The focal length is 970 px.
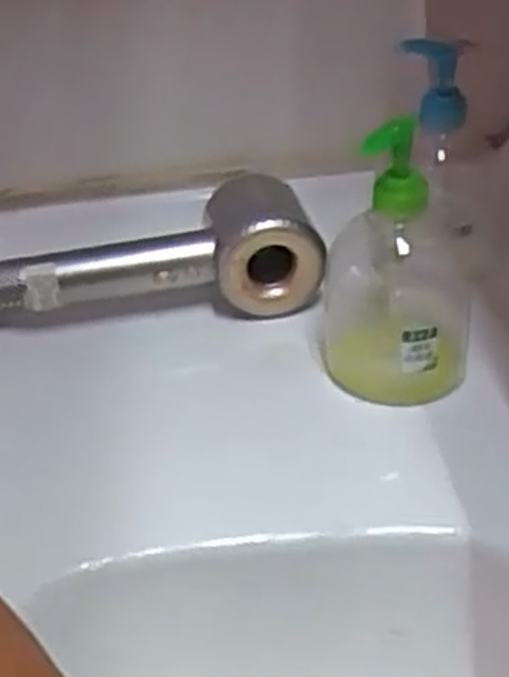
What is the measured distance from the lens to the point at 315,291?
679mm

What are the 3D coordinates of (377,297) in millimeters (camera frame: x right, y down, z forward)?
(76, -26, 619)

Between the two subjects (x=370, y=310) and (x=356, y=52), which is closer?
(x=370, y=310)

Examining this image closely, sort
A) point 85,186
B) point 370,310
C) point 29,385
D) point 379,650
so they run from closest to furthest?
1. point 379,650
2. point 370,310
3. point 29,385
4. point 85,186

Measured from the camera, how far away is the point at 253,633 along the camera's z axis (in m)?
0.531

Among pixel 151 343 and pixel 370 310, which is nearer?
pixel 370 310

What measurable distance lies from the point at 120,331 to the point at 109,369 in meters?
0.029

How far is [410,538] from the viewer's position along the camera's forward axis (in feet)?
1.743

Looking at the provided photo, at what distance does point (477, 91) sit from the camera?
2.546 ft

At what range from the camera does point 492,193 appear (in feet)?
2.475

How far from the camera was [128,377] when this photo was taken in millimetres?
696

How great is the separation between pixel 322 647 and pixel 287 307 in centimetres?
23.7

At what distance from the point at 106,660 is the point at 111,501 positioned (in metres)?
0.184

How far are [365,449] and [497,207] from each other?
0.214 m

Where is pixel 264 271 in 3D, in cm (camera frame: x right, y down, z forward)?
(0.6, -4.6, 66.9)

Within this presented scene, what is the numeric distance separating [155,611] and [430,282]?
0.279m

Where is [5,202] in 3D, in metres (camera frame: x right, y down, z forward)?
(-0.207, -0.113, 0.787)

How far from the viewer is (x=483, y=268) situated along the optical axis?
723 millimetres

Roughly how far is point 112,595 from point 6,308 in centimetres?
23.2

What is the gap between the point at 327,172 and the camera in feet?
2.575

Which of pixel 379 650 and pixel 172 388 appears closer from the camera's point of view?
pixel 379 650

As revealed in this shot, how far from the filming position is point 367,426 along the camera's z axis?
68.2cm

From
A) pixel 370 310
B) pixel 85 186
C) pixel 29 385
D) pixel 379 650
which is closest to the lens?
pixel 379 650
